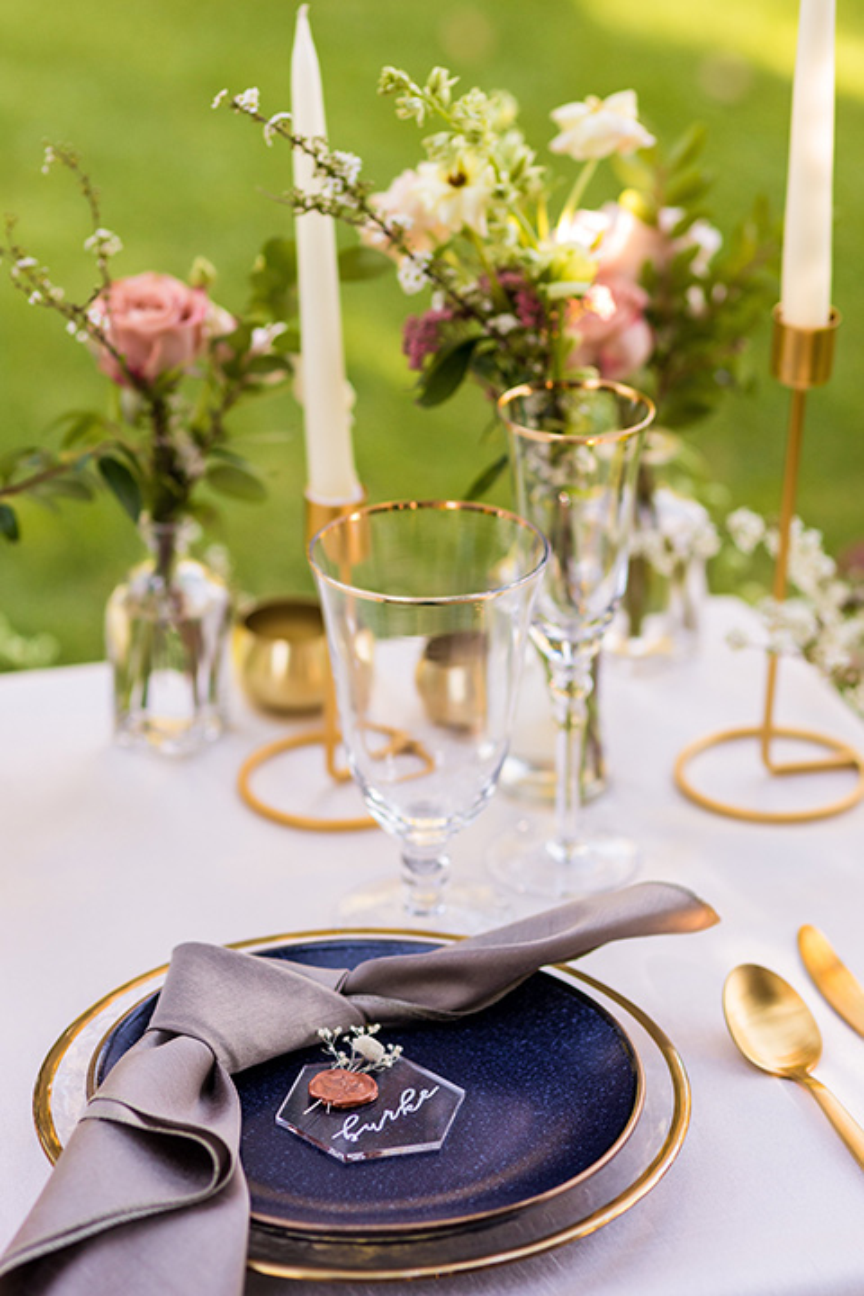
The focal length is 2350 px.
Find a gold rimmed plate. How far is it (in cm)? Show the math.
Location: (495, 1160)
Opposite edges: (36, 1122), (684, 1127)
Apparent size = sqrt((684 - 36)^2 + (1127 - 1122)^2) = 648 px
Actual size ≈ 28.4 cm
Distance from the camera = focal length * actual size / apparent size = 2350 * 28.4 / 648 = 103.0 cm
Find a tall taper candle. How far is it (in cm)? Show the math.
Location: (321, 301)
Opposite edges: (303, 6), (332, 503)
Apparent size = sqrt((332 - 303)^2 + (503 - 6)^2) = 498 px
Actual size ≈ 27.5 cm
Distance from the camera = focal length * actual size / apparent size = 2350 * 27.5 / 498 = 129.8 cm
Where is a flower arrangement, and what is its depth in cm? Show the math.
Location: (551, 251)
Opposite edges: (216, 99), (751, 326)
Apparent size = sqrt((751 - 216)^2 + (326 - 99)^2) = 581 px
Actual size ≈ 32.2 cm
Distance from the camera = focal length * actual size / apparent size = 2350 * 32.2 / 581 = 130.2 cm
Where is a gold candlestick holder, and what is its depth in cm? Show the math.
Location: (306, 737)
Opposite edges: (299, 827), (328, 506)
Apparent size = sqrt((328 - 299)^2 + (827 - 506)^2) = 322 px
Actual size ≈ 18.9 cm
Distance from the camera = focal length * actual size / apparent size = 2350 * 18.9 / 322 = 137.9 cm
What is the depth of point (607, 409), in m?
1.269
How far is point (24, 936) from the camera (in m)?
1.218
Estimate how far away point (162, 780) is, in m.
1.370
